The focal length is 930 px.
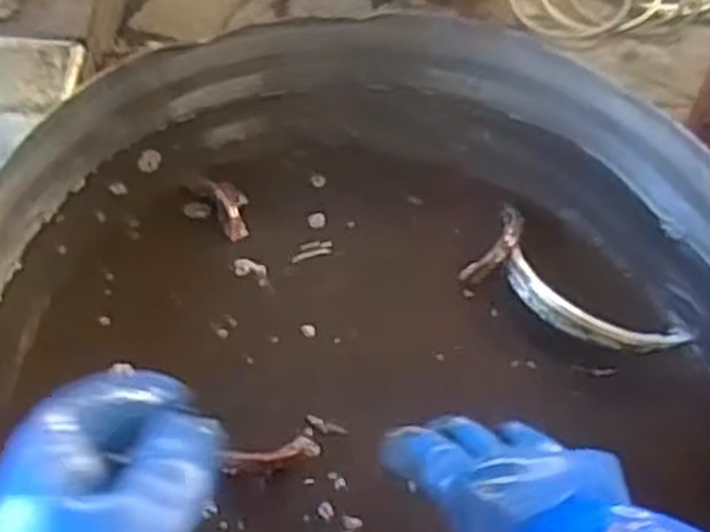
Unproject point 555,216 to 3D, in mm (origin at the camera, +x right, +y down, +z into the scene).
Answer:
(183, -44, 868)

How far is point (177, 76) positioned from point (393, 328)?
0.280 meters

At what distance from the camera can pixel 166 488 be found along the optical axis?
36.9 centimetres

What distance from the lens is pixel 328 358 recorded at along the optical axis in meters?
0.672

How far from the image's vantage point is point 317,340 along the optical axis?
679 millimetres

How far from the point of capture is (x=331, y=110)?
81.7 centimetres

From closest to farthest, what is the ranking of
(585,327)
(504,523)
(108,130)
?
(504,523), (585,327), (108,130)

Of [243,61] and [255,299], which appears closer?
[255,299]

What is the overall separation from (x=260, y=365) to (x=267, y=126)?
0.236 meters

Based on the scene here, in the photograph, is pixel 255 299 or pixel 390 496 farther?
pixel 255 299

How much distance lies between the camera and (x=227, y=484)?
597mm

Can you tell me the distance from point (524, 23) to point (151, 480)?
111.4 centimetres

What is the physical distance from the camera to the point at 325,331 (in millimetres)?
683

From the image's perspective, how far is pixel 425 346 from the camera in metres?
0.678

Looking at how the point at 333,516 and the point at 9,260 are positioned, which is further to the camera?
the point at 9,260

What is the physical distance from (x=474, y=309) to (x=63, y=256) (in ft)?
1.041

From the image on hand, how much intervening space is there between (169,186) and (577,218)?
0.366 meters

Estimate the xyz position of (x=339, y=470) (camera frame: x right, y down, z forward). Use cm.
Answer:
(-1.1, 13.6, 61.3)

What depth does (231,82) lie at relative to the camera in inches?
31.66

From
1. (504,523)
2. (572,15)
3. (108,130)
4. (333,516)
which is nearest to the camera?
(504,523)

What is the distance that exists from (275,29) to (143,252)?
0.759ft

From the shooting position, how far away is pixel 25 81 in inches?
37.83

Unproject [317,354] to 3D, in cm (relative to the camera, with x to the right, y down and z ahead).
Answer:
(-2.7, 6.5, 67.2)
